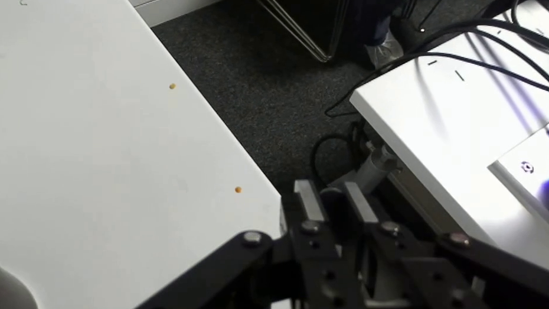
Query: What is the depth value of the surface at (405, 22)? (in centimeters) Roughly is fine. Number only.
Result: 171
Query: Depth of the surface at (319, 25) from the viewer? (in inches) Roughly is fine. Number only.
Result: 64
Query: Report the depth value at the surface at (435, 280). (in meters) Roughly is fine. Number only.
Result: 0.10
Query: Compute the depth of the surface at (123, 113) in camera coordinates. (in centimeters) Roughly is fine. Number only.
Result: 31
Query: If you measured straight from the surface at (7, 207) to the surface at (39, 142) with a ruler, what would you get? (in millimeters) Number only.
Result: 49
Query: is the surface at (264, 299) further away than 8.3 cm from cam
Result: Yes.
